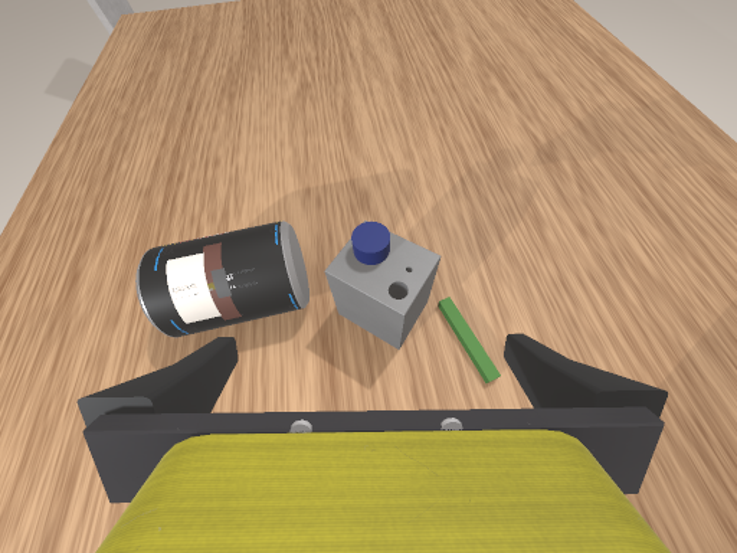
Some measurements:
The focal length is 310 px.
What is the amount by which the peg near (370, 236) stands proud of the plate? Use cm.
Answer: 1.5 centimeters
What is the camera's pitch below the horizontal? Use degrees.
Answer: 61°
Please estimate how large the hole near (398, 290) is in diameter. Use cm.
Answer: 1.3 centimeters
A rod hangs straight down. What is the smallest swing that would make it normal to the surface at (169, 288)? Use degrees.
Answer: 30°
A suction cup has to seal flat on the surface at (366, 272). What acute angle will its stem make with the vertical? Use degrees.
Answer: 1°
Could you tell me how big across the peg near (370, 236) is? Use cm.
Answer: 2.5 centimeters
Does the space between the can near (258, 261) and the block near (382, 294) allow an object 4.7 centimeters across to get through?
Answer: Nope
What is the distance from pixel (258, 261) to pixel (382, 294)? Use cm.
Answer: 9.2 centimeters
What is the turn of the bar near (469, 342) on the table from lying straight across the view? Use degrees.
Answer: 66°
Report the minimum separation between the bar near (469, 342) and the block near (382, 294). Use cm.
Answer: 0.9 centimeters
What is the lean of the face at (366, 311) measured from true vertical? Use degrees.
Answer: 0°
